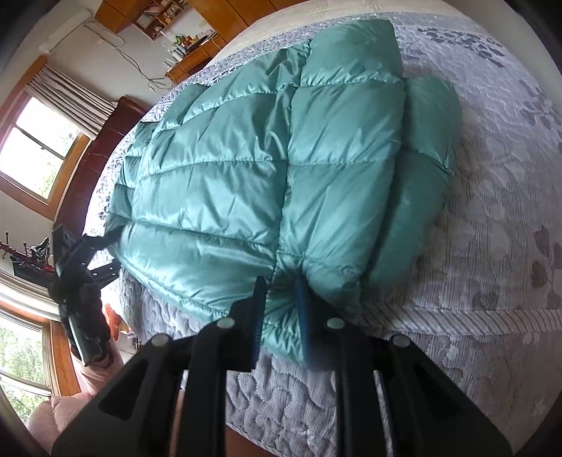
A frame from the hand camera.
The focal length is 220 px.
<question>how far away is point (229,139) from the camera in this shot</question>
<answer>approx. 5.6 inches</answer>
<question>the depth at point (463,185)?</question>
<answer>approx. 5.1 inches</answer>
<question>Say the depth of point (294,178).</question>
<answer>approx. 4.9 inches</answer>
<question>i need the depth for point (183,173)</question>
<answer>approx. 6.7 inches</answer>
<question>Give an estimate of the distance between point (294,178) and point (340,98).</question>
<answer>approx. 2.2 inches</answer>
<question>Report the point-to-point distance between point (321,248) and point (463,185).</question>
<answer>approx. 5.5 inches</answer>
